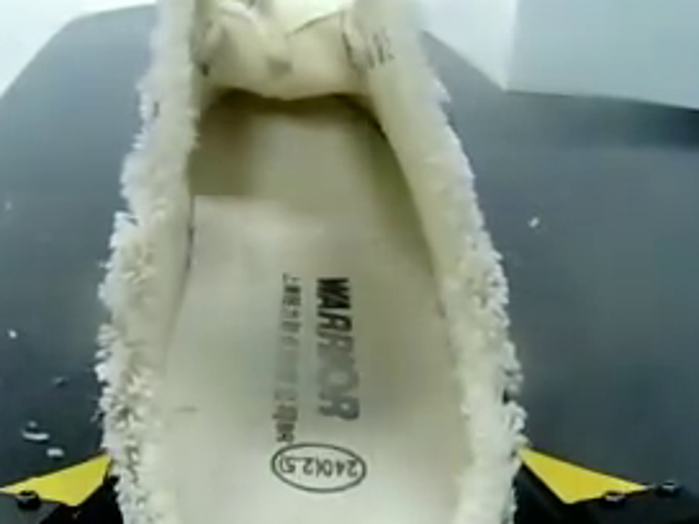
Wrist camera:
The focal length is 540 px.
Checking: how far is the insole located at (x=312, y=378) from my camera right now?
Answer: 4.6 inches
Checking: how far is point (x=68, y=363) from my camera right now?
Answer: 5.6 inches
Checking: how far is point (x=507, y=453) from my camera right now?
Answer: 3.5 inches
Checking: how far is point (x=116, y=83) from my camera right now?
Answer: 13.6 inches
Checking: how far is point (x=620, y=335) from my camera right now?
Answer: 6.6 inches
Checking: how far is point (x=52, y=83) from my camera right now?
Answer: 13.9 inches
